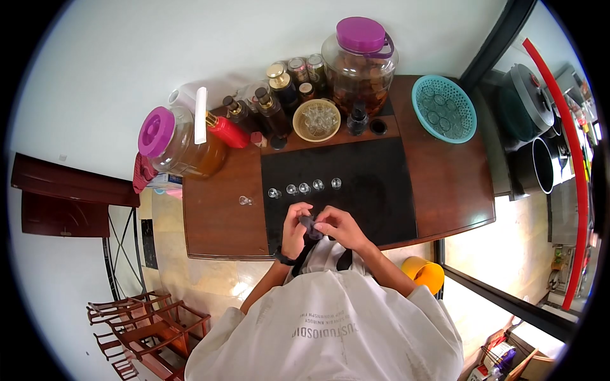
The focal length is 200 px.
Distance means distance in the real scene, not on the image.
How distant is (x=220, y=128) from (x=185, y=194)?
0.386 meters

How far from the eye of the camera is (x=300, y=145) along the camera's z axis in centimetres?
71.5

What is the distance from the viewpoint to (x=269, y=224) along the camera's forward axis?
2.275 feet

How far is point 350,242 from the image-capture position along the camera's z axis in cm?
40.1

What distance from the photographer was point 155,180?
740mm

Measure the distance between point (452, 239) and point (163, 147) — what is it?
6.314 ft

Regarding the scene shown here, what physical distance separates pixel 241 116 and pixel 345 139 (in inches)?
14.73

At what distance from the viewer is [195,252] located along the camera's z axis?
72.8 centimetres

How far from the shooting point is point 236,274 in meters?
1.431

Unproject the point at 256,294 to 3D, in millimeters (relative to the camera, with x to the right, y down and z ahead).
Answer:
(-118, 244, 397)

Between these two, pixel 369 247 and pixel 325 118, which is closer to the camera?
pixel 369 247

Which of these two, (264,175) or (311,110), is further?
(264,175)

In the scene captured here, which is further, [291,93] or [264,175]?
[264,175]

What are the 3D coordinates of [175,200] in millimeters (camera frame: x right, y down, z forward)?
(-1239, 108, 1542)

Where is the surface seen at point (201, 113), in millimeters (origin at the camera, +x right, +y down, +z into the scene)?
(-316, -228, 496)

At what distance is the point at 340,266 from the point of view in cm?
40.8

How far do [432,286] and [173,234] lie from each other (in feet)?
7.157

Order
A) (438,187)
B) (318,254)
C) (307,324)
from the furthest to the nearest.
1. (438,187)
2. (318,254)
3. (307,324)

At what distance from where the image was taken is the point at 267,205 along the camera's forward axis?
704 mm

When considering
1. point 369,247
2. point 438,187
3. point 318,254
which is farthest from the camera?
point 438,187

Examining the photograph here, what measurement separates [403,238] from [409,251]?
83.0cm

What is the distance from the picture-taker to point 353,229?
41.3 cm

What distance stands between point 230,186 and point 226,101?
1.137 ft
